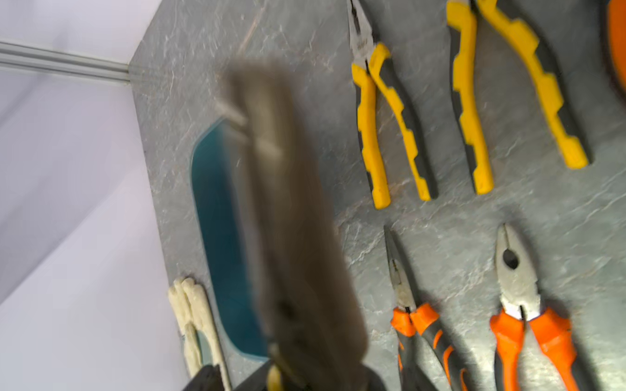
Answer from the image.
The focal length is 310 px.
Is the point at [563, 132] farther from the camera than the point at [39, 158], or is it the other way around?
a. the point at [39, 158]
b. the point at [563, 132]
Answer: a
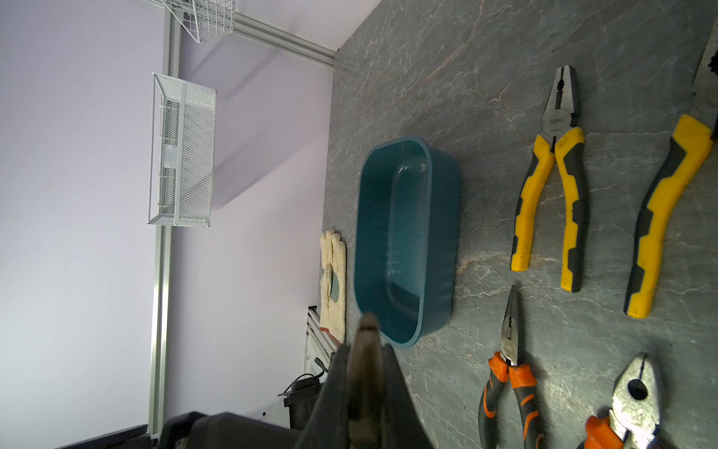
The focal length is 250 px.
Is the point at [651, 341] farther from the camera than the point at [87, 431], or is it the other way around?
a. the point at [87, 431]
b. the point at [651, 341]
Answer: a
